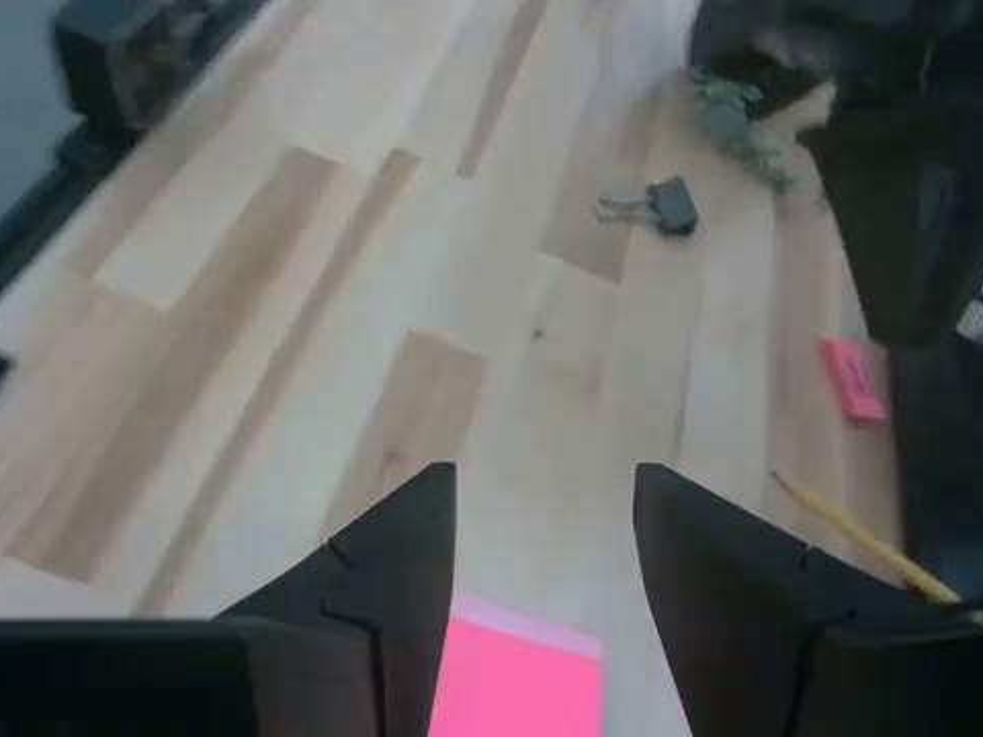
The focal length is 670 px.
If the image is covered over from the bottom upward, is the pink eraser at <852, 379> hidden before the black clip at <650, 201>? Answer: Yes
If a tool must reach the black clip at <650, 201> from the side not facing the pink eraser at <852, 379>, is that right or left, from the camera's view? Answer: Left
If a perception system reported the pink eraser at <852, 379>'s side relative to the gripper in the camera view without error, which side would it report, left or right? Answer: Right
